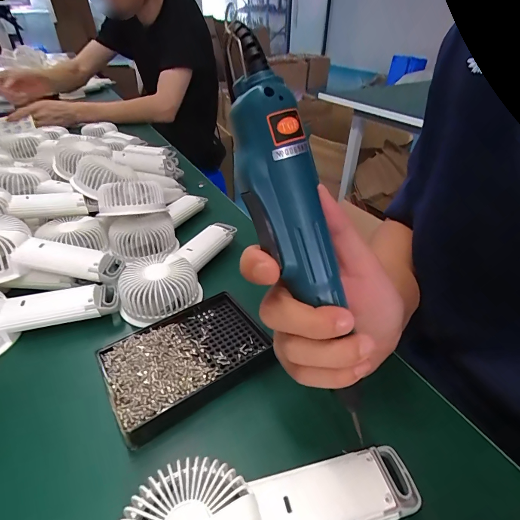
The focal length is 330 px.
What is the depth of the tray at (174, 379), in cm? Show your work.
Opposite edges: (116, 422), (264, 330)
Real size parallel to the image plane ~ 15.8 cm
Size in pixels = sqrt((264 - 116)**2 + (422 - 330)**2) = 174 px
Distance from the camera = focal length * real size / size in pixels = 330 * 15.8 / 174 = 30.0 cm
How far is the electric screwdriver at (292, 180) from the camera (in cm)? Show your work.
Opposite edges: (241, 21), (306, 305)
Real size parallel to the image plane ~ 16.1 cm
Size in pixels = sqrt((306 - 241)**2 + (305 - 21)**2) = 291 px
Distance from the camera = focal length * real size / size in pixels = 330 * 16.1 / 291 = 18.3 cm
